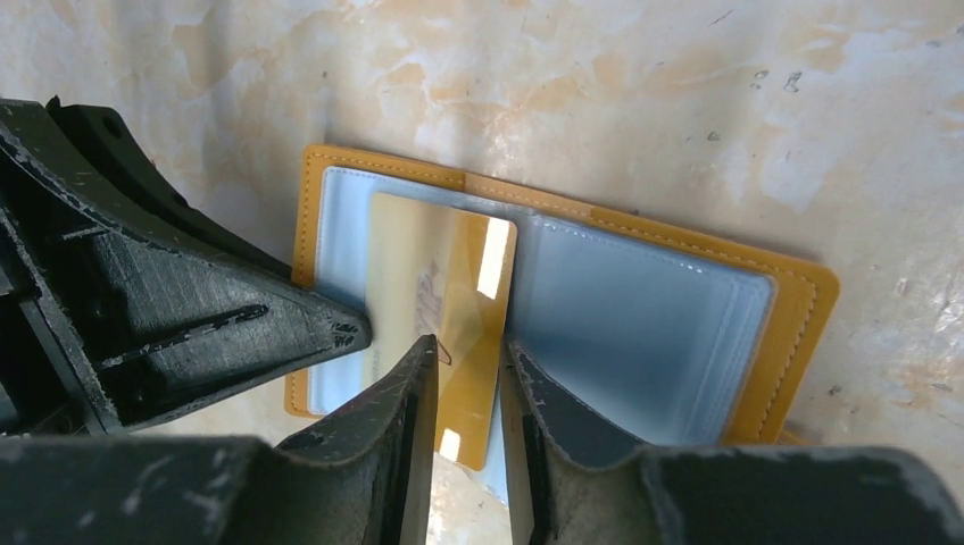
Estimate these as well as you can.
Q: From the camera's view, to catch the gold card at (440,246) before it topples sideways into the mustard-orange wallet at (805,281), put the support on its left or right side?
A: right
Q: Suppose the frame were flipped horizontally; would the gold card at (440,246) then be leftward of the mustard-orange wallet at (805,281)?
A: no
